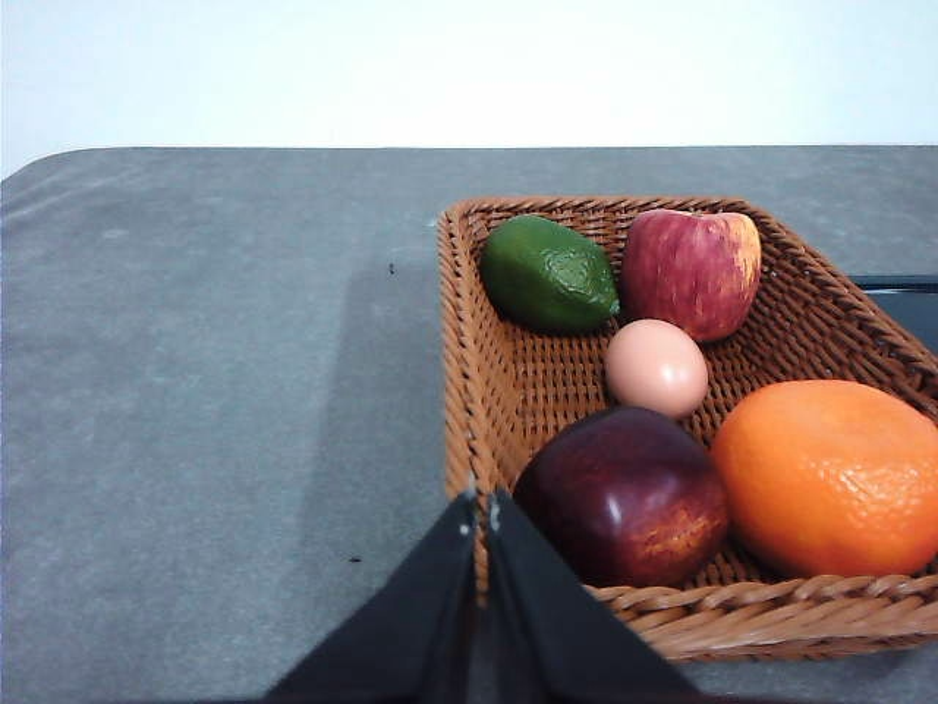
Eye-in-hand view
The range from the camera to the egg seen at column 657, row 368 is 287 mm.
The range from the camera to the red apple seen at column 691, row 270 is 329 mm.
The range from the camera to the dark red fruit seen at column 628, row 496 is 196 mm.
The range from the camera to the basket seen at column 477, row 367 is 253 mm.
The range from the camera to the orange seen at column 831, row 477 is 205 mm.
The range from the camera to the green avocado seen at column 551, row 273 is 345 mm.
